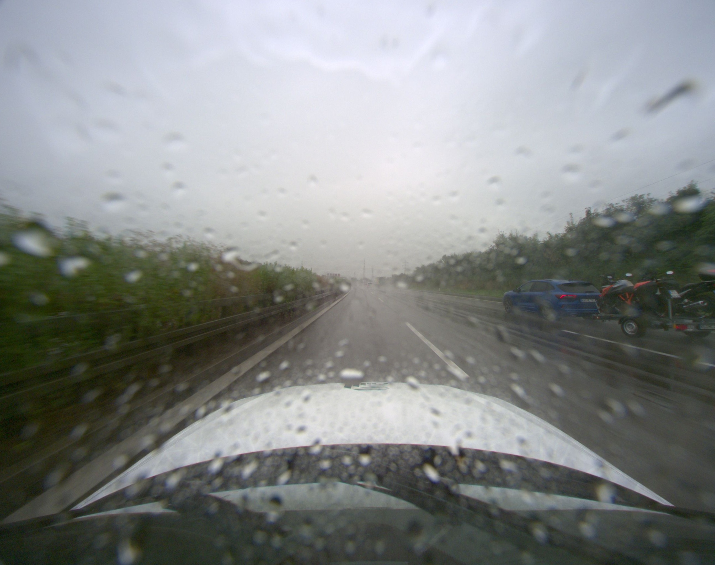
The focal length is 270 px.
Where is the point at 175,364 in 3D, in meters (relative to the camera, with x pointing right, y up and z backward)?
(-3.13, -1.37, -4.48)

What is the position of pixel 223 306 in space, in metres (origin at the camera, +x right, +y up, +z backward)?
(-3.37, -0.60, -6.47)

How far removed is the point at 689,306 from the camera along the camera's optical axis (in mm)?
5863

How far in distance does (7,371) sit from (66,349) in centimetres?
67

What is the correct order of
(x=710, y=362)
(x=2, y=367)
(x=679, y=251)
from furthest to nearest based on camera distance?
(x=679, y=251)
(x=710, y=362)
(x=2, y=367)

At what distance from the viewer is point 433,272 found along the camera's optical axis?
232ft

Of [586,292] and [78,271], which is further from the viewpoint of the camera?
[586,292]

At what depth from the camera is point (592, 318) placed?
8.48 metres

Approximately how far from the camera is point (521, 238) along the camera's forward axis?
3504 cm

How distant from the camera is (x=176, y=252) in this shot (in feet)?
17.3

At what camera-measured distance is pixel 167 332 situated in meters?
4.12

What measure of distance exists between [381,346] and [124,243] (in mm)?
5013

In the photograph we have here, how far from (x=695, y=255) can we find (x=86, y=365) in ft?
92.2

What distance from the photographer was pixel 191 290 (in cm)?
488

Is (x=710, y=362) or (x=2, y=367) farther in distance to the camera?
(x=710, y=362)

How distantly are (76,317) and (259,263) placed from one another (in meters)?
6.83

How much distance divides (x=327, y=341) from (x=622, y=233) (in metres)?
27.4

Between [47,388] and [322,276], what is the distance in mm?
24705

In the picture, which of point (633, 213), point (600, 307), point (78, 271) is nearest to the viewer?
point (78, 271)

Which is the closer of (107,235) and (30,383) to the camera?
(30,383)

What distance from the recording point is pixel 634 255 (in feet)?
67.2

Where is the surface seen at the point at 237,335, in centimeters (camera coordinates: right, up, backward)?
(-348, -149, -743)

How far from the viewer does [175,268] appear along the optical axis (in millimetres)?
4808
